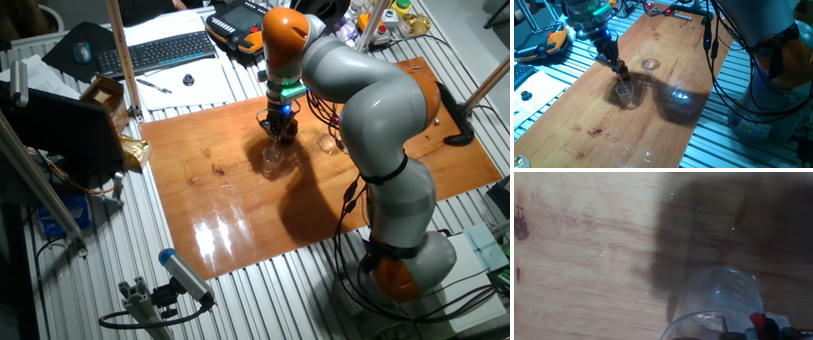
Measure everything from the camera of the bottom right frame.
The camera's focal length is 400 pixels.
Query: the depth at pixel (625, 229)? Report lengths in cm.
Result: 32.1
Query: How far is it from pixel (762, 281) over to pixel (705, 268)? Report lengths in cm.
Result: 4.7
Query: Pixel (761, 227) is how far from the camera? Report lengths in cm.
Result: 30.2
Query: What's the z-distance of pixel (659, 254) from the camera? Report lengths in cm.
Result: 32.3
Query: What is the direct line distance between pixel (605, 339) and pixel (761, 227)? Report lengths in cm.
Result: 16.5
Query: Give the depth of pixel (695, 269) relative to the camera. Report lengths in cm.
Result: 32.3
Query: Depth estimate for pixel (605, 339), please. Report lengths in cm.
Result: 35.7
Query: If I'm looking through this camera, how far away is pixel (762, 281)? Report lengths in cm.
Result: 31.7
